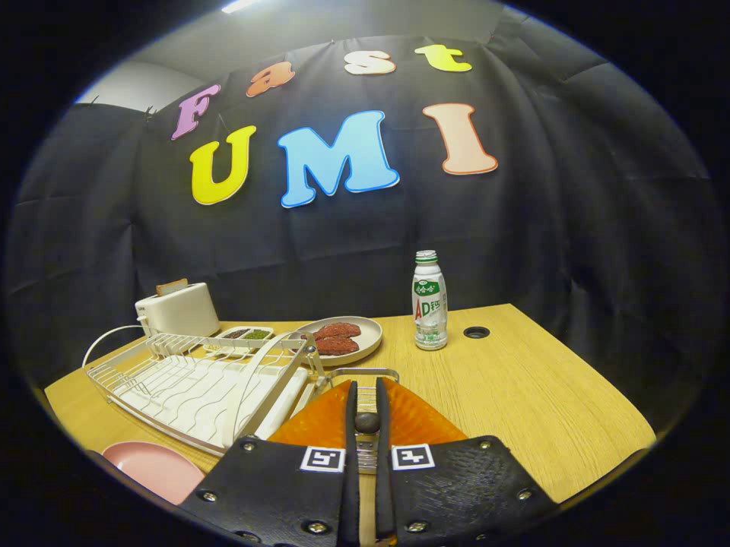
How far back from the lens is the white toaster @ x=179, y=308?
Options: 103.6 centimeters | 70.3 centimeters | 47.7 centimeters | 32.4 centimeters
47.7 centimeters
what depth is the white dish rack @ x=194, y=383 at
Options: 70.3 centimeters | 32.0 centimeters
32.0 centimeters
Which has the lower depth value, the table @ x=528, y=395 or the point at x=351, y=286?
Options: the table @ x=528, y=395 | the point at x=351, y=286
the table @ x=528, y=395
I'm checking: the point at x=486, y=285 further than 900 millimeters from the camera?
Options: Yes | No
No
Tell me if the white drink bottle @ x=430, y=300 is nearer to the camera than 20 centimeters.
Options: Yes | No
No
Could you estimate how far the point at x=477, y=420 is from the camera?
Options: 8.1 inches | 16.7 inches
8.1 inches
